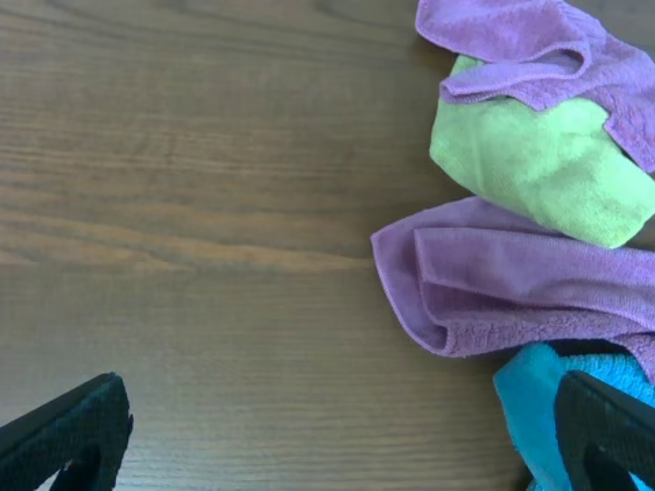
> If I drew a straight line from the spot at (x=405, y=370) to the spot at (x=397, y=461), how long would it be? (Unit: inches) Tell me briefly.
About 2.3 inches apart.
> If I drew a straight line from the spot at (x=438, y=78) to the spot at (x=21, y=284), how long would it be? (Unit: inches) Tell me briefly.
About 14.3 inches apart.
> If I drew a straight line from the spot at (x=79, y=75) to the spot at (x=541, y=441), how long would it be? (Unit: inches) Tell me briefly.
About 16.4 inches apart.
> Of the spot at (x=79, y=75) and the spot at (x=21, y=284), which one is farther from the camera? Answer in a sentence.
The spot at (x=79, y=75) is further away.
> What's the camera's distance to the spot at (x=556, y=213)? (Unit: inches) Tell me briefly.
Roughly 12.2 inches.
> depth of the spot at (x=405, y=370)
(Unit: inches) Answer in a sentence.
I'd say 11.9 inches.
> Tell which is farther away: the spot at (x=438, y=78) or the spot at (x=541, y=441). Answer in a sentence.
The spot at (x=438, y=78) is further away.
